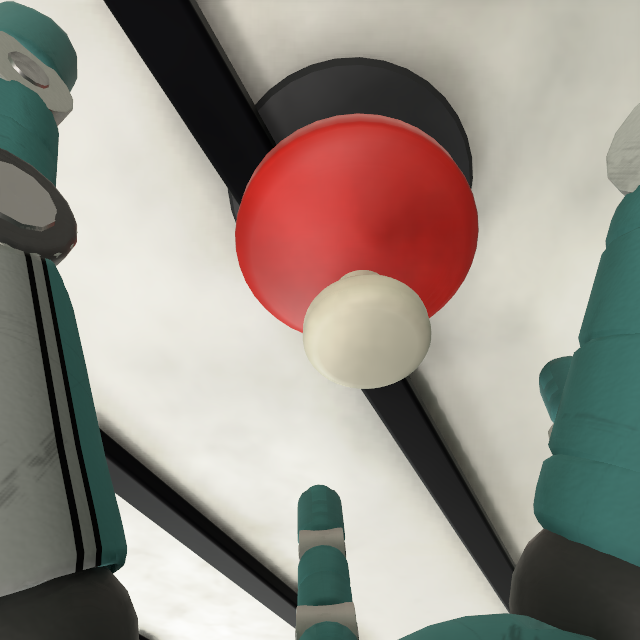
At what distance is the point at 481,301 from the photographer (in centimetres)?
22.8

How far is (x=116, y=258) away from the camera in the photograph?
0.215 m

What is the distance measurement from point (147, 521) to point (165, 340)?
0.574ft

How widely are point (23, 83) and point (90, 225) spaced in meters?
0.141

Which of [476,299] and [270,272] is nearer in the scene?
[270,272]

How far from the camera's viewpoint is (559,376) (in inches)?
5.96

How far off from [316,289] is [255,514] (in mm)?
237

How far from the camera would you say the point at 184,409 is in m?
0.274

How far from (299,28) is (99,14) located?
2.66 inches

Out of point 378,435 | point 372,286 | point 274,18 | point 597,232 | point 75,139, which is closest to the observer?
point 372,286

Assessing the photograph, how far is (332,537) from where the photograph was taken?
0.171 m

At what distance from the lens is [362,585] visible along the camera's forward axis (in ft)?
1.314

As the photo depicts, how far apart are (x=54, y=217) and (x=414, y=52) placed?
0.148 meters

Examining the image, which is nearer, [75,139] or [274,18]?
[274,18]

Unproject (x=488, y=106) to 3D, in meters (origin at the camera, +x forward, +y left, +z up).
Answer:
(0.176, -0.063, 0.080)

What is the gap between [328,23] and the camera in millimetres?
161

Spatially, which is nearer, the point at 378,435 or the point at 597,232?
the point at 597,232

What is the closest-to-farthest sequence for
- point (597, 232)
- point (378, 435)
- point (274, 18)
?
point (274, 18) < point (597, 232) < point (378, 435)

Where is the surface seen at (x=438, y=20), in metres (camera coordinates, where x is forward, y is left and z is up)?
(0.160, -0.040, 0.102)

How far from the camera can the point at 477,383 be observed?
0.261 m

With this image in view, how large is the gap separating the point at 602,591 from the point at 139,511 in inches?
12.84

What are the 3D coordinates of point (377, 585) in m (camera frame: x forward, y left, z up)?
(0.400, -0.049, -0.225)

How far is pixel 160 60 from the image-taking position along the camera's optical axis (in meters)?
0.156
